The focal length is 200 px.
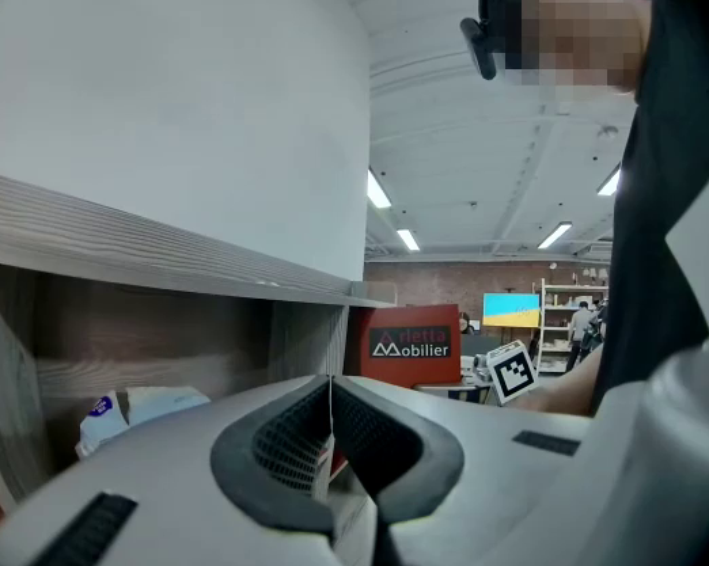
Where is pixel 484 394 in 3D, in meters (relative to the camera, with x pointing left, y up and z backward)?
(-0.199, -0.168, -0.269)

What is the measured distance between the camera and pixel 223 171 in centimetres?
22.0

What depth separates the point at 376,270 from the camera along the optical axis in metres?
5.380

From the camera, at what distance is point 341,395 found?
0.099 meters

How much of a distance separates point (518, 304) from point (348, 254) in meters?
4.917

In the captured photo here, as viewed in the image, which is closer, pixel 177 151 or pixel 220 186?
pixel 177 151

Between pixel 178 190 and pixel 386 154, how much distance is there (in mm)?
2418

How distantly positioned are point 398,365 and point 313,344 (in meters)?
0.157

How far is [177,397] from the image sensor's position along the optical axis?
0.467 feet

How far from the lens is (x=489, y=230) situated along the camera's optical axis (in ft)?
12.239

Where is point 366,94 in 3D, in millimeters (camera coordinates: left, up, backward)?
(-71, 808, -695)

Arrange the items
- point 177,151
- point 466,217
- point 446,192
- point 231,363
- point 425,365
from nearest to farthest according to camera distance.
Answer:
point 177,151 → point 231,363 → point 425,365 → point 446,192 → point 466,217

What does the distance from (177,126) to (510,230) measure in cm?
441.4

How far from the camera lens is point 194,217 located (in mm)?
193

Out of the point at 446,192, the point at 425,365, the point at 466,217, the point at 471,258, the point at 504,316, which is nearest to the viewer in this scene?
the point at 425,365

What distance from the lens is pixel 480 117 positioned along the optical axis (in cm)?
139.1

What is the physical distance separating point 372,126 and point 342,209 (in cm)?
178.1

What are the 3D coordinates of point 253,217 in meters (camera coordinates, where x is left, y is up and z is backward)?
(0.149, 0.097, -0.273)

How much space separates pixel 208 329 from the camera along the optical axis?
0.716ft

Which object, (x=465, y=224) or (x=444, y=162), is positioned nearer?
(x=444, y=162)

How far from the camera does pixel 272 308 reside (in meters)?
0.315

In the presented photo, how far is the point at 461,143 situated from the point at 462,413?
251.1 centimetres

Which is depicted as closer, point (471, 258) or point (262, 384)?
point (262, 384)
